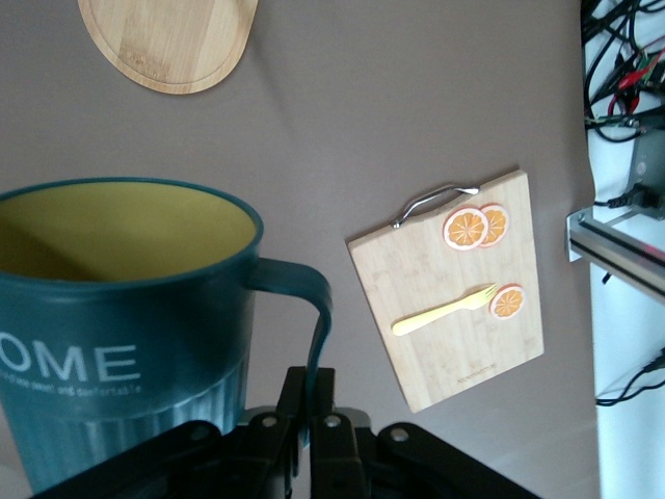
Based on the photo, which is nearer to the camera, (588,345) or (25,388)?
(25,388)

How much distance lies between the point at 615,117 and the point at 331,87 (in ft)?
1.156

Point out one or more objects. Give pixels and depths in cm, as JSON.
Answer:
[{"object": "cup", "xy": [121, 312], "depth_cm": 9.1}]

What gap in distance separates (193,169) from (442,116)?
277 mm

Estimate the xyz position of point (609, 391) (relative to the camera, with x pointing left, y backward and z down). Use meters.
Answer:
(-0.535, -0.779, 0.268)

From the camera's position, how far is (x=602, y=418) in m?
0.816

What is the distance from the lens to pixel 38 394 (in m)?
0.097

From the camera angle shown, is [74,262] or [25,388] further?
[74,262]

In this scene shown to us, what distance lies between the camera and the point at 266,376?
1.838 ft

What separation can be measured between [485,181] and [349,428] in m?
0.448

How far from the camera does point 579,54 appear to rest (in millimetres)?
455

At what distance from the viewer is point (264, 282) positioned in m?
0.117

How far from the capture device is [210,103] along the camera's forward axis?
0.390 meters

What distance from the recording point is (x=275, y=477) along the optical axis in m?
0.103

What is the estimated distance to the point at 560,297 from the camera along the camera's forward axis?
626 millimetres

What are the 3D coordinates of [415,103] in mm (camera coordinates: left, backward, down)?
(-87, -438, -164)

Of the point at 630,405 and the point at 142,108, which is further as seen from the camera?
the point at 630,405

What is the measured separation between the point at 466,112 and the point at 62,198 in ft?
1.394
